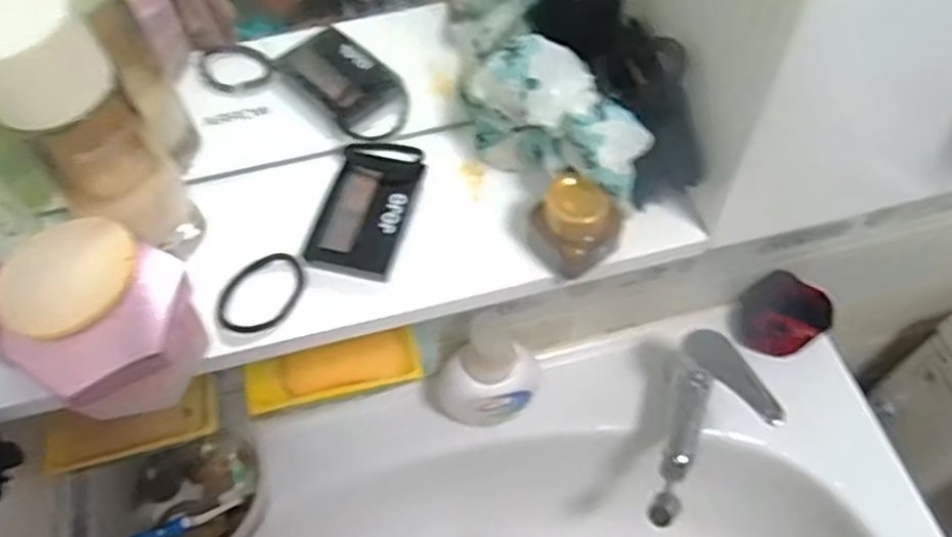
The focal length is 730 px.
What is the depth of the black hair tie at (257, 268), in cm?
37.5
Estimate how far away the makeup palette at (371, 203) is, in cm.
39.4
